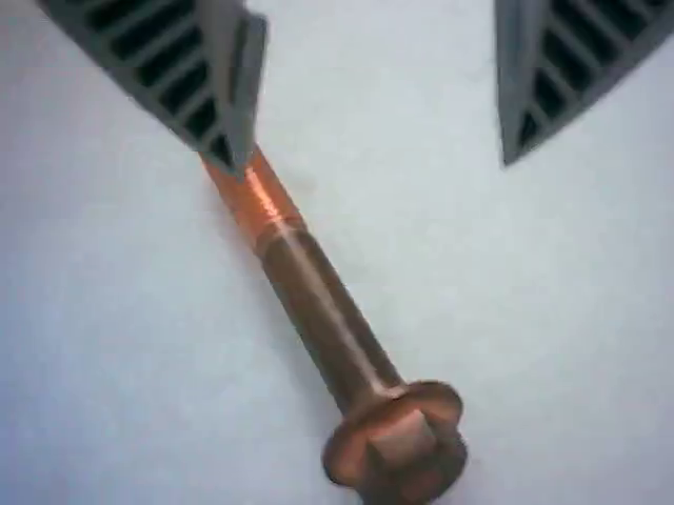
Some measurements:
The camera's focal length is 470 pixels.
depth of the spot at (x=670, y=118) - 6.2 inches
